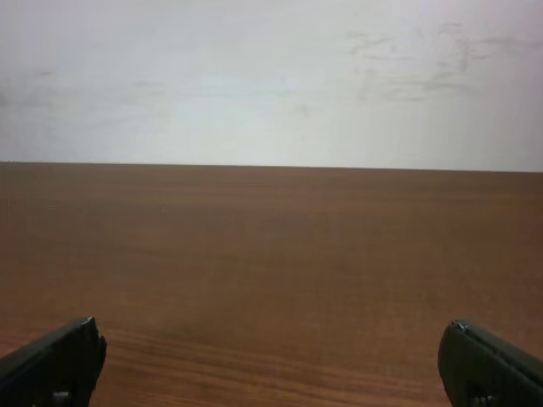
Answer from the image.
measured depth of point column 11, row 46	63 centimeters.
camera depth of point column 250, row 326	33 centimeters.
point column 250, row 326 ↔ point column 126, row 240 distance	23 centimeters.
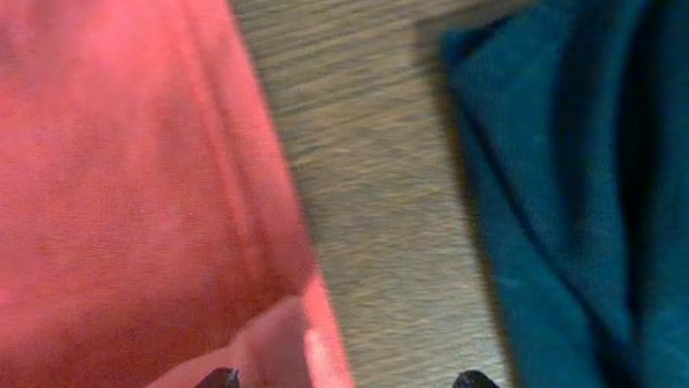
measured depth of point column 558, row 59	14 centimeters.
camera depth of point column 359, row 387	15 centimeters.
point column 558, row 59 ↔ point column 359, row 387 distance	11 centimeters.
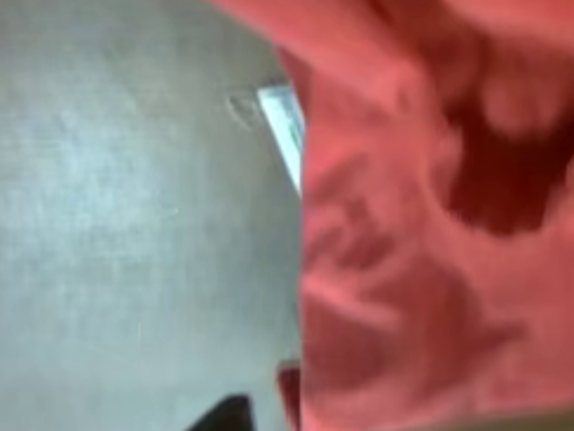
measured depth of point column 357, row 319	21 centimeters.
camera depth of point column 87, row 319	27 centimeters.
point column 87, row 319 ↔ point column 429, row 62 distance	17 centimeters.
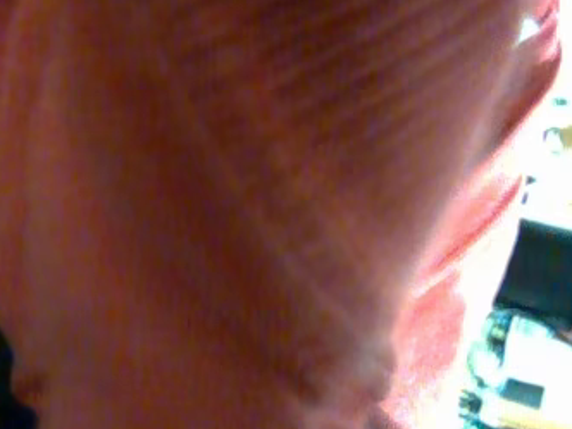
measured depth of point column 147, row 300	7 centimeters.
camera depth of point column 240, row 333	8 centimeters.
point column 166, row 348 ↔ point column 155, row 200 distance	2 centimeters.
